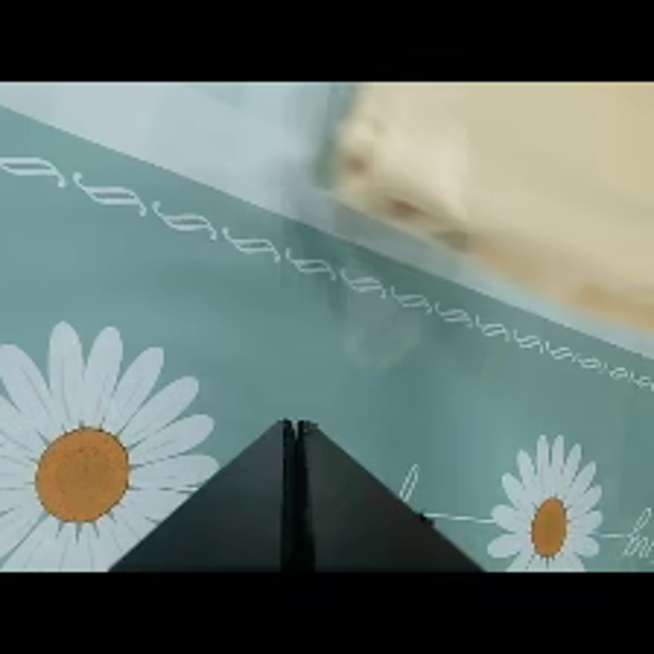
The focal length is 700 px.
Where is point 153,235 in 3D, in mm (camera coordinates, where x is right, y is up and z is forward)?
(-64, 44, 298)

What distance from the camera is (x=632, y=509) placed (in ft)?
1.661

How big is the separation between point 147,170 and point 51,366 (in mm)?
91

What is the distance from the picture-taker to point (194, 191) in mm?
309

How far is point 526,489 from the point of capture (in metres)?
0.440

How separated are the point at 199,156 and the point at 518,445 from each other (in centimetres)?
26.3

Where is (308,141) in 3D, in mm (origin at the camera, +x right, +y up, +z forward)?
(2, 97, 345)

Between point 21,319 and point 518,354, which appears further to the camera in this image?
point 518,354

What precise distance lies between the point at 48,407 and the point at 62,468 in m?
0.025

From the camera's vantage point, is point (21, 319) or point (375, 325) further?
point (375, 325)

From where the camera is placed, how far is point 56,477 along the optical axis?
0.273 meters

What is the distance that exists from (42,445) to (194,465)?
2.61 inches

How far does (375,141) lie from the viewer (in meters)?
0.365

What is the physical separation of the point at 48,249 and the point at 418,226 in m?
0.201

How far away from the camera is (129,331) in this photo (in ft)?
0.957

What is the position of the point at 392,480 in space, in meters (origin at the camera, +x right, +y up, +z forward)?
(0.047, -0.076, 0.376)

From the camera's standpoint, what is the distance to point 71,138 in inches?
10.96

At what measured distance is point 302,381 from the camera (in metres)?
0.343

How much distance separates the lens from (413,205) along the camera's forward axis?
38.2 centimetres

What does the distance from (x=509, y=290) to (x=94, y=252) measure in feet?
0.850
